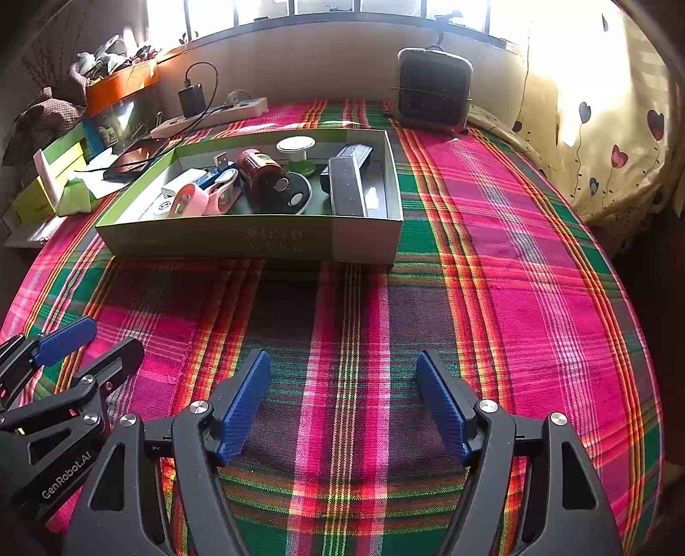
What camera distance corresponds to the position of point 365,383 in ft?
0.382

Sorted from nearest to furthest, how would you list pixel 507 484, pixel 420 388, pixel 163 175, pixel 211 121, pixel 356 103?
pixel 507 484 < pixel 420 388 < pixel 163 175 < pixel 211 121 < pixel 356 103

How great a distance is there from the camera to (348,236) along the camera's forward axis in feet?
0.472

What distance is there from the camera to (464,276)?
15.6cm

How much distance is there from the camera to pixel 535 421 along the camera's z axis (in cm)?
6.3

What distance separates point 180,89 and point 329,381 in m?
0.767

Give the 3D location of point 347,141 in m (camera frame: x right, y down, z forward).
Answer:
(0.006, -0.142, 0.230)

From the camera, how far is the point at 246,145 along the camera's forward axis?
23.5cm

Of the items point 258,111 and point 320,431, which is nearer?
point 320,431

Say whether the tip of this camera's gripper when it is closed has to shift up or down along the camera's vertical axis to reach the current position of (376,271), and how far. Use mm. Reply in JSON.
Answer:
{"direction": "up", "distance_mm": 46}

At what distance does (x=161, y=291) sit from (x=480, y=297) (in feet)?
0.681

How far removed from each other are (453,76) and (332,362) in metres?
0.388

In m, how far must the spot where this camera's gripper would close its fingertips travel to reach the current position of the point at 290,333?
0.030

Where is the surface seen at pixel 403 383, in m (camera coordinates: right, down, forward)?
(0.029, 0.045, 0.116)

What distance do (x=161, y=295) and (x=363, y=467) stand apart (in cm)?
15.8

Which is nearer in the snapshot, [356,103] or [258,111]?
[258,111]

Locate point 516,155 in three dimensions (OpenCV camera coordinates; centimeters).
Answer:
(27.9, -21.0, 31.4)

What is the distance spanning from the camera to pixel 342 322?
137 millimetres

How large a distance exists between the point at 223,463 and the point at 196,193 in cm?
17.2

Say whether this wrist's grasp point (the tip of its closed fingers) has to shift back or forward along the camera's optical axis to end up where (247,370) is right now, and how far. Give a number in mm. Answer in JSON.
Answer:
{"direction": "back", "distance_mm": 35}

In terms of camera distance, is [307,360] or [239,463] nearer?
[239,463]

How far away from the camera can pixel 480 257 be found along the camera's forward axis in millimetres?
166

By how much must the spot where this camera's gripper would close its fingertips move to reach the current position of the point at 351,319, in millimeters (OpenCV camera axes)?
(4, -19, 9)

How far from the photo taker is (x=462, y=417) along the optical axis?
0.067 meters

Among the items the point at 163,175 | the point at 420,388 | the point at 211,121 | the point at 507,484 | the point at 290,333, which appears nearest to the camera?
the point at 507,484

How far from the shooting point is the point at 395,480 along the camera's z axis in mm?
88

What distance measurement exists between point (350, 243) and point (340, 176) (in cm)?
5.9
